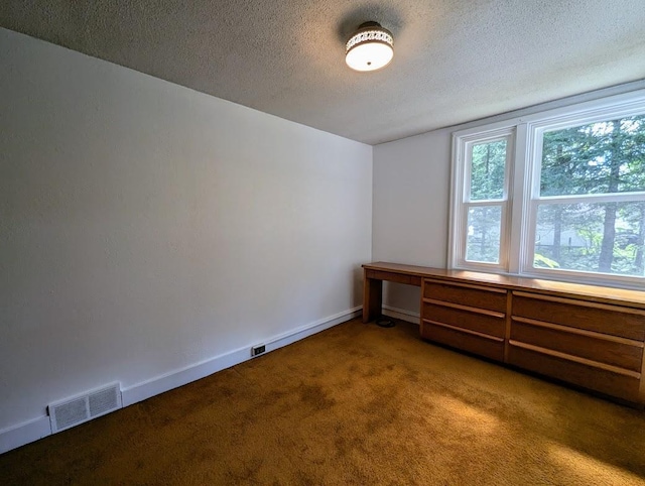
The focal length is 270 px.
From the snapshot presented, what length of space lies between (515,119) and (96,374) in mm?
3982

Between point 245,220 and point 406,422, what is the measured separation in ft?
6.45

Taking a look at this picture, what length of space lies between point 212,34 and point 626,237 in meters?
3.30

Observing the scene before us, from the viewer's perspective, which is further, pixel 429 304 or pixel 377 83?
pixel 429 304

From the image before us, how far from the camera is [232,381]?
85.8 inches

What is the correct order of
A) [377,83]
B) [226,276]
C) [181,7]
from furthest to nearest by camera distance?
1. [226,276]
2. [377,83]
3. [181,7]

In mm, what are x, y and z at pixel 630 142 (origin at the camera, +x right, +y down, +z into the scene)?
(2429, -791, 2139)

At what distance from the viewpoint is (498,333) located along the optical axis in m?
2.34

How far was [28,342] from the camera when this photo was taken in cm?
155

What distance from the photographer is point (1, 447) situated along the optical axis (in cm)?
149

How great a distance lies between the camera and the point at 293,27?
144 cm

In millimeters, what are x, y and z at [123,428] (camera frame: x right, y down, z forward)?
(-1233, 1146, 1680)

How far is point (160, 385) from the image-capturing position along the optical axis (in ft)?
6.66

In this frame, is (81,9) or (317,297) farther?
(317,297)

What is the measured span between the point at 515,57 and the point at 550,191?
1.37m

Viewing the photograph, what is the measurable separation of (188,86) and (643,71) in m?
3.26

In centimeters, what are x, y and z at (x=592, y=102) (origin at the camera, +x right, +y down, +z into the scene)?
(220, -115, 221)

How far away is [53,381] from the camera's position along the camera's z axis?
5.37ft

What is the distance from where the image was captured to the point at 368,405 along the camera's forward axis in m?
1.88

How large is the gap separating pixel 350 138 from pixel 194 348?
2801 mm

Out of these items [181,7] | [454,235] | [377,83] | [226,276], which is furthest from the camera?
[454,235]

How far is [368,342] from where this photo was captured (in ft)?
9.45

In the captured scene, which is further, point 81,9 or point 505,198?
point 505,198
